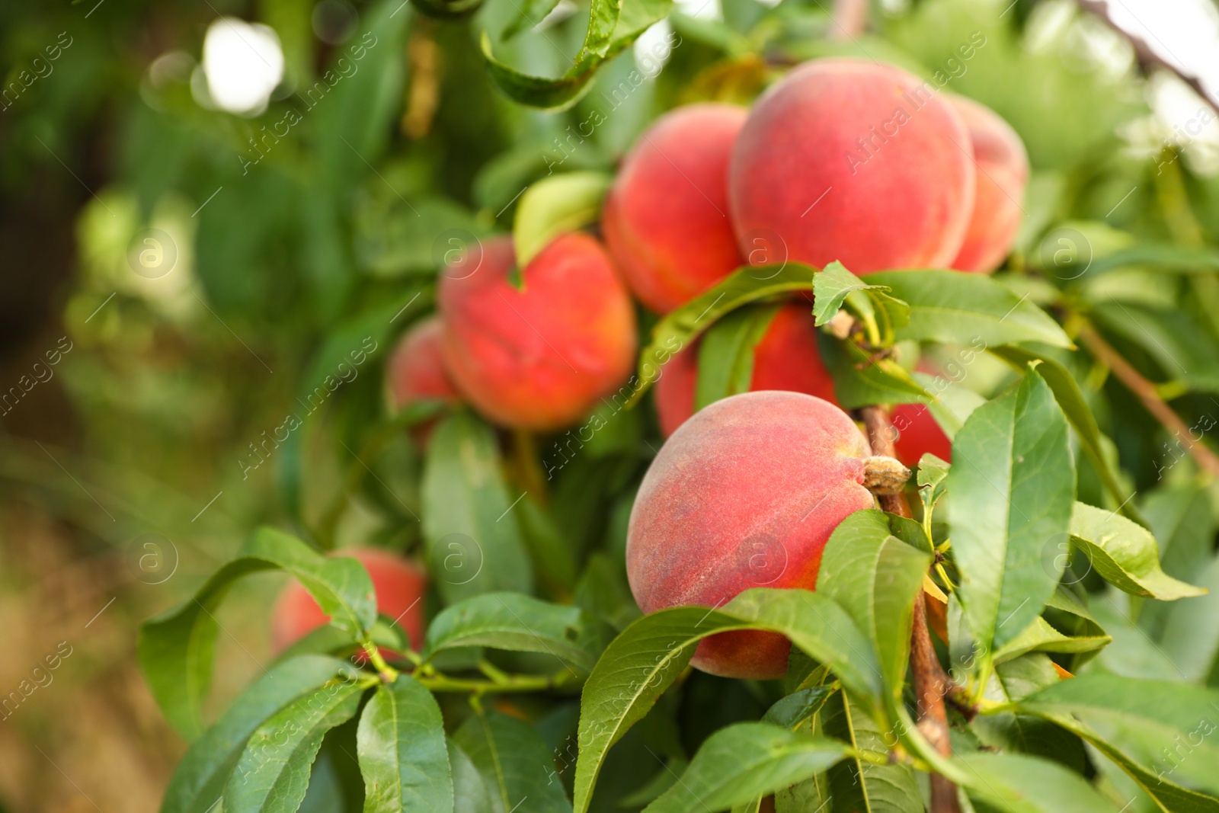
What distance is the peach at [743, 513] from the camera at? Roughly 28.5 centimetres.
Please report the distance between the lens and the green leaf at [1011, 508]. Roughly 26.7 centimetres.
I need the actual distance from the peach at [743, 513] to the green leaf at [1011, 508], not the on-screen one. Roughly 6.2 centimetres.
